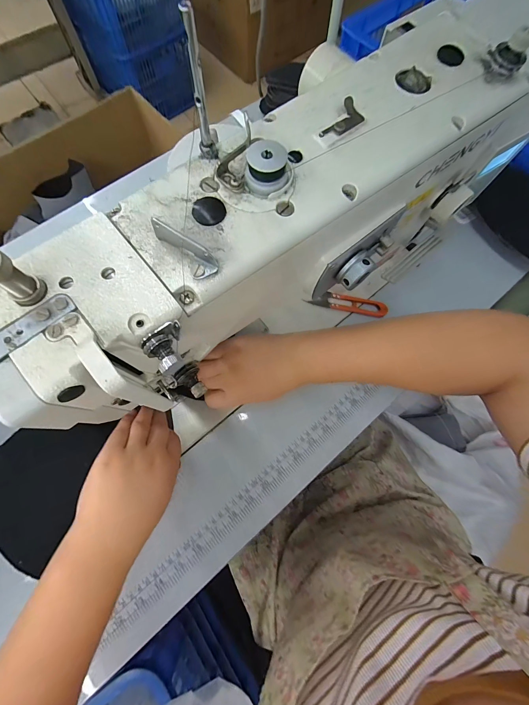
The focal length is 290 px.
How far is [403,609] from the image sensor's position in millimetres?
230

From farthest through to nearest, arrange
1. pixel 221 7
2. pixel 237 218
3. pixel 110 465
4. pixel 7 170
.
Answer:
1. pixel 221 7
2. pixel 7 170
3. pixel 110 465
4. pixel 237 218

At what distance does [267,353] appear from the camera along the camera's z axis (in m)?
0.31

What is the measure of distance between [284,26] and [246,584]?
2237 millimetres

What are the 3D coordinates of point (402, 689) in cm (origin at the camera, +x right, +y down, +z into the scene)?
(9.2, 22.6, 19.4)

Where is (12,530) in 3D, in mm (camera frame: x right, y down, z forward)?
(-202, 142, 231)

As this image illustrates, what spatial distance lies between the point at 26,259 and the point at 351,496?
0.51 meters

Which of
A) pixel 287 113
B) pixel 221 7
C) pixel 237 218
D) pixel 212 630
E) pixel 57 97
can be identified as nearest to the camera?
pixel 237 218

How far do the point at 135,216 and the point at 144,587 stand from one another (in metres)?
0.37

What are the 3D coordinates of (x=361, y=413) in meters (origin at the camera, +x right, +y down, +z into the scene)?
(0.127, 0.080, 0.379)

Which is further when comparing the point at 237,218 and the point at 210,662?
the point at 210,662

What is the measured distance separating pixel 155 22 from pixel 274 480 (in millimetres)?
1852

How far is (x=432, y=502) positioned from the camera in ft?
1.55

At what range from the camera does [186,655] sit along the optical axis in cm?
50.9

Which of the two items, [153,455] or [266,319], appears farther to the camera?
[266,319]

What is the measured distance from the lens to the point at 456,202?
299 millimetres

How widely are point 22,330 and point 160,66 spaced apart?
1833 mm

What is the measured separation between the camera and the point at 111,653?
300 millimetres

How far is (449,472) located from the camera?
793 mm

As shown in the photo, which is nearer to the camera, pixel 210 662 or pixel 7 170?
pixel 210 662

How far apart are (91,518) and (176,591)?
16.0 cm

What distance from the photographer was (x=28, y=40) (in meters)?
1.24

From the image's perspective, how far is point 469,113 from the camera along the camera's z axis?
21.9 cm
